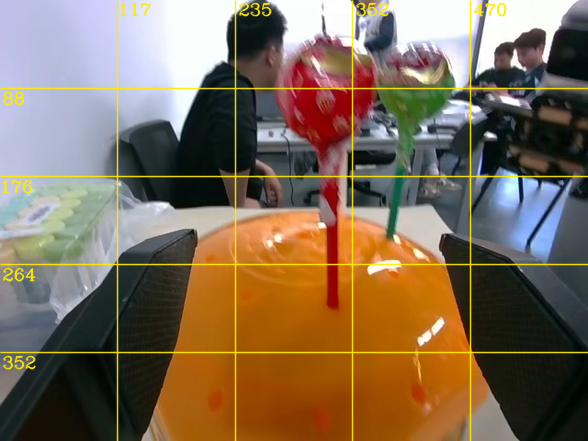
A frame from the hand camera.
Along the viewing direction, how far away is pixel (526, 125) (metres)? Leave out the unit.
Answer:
0.238
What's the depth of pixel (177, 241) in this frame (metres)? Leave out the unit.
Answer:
0.088
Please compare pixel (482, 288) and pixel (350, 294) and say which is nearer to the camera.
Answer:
pixel (482, 288)
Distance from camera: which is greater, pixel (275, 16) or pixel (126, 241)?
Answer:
pixel (275, 16)
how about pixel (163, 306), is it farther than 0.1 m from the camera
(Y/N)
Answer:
N
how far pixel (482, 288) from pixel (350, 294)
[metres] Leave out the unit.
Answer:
0.063
